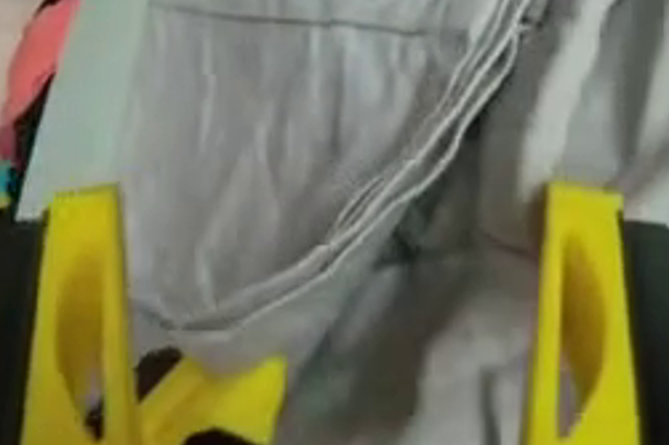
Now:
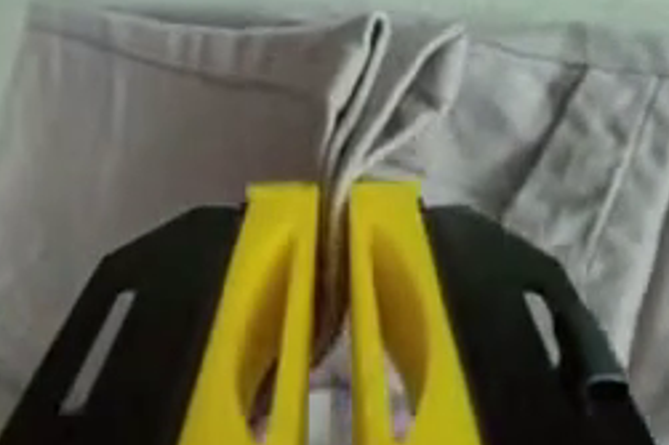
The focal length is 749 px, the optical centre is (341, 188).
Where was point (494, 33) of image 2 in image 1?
out of view
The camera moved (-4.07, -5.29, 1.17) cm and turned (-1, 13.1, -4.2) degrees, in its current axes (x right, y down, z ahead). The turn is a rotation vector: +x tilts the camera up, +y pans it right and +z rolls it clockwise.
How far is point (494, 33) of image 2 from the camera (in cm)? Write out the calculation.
Same point in image 1: out of view, so can't triangulate
Depth by eye ≈ 29.8 cm
